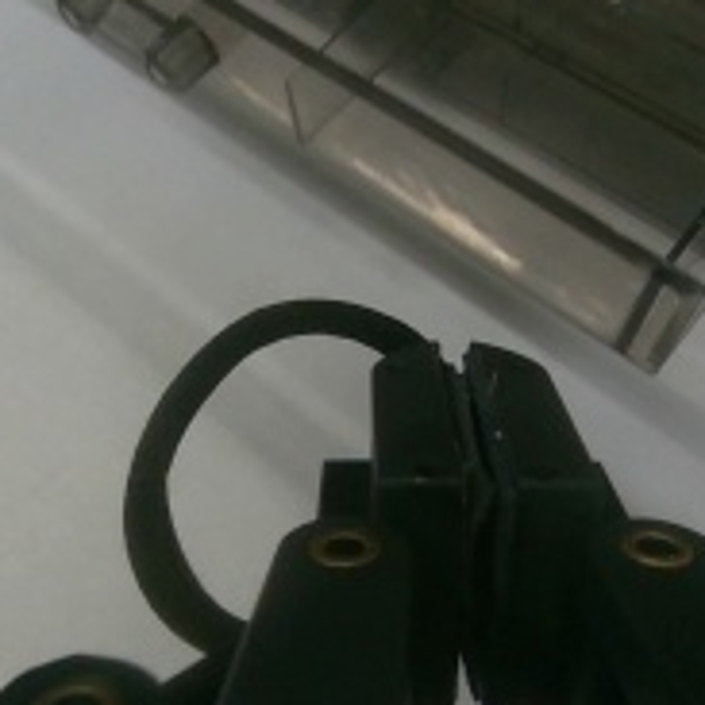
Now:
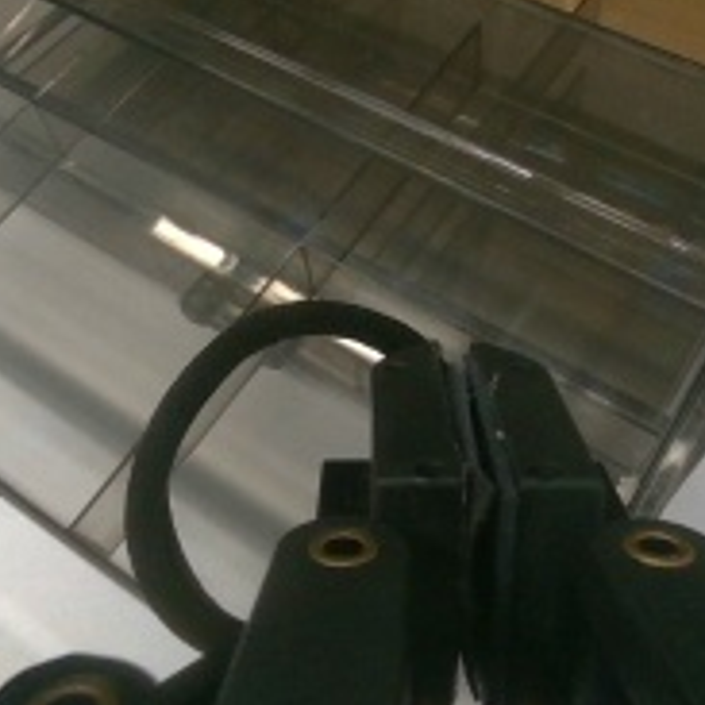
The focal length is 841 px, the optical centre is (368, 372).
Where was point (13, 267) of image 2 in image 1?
out of view
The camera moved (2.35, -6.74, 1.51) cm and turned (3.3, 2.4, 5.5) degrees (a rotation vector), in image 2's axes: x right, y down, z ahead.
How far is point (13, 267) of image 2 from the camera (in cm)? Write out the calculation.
Match in image 1: out of view, so can't triangulate
Depth ≈ 26.5 cm
